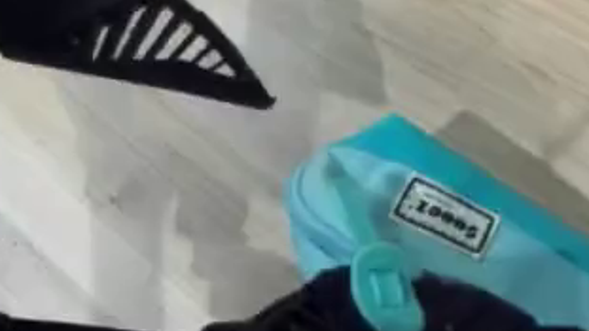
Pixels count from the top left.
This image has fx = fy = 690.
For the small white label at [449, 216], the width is 0.6 inches.
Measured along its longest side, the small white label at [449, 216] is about 1.4 inches.
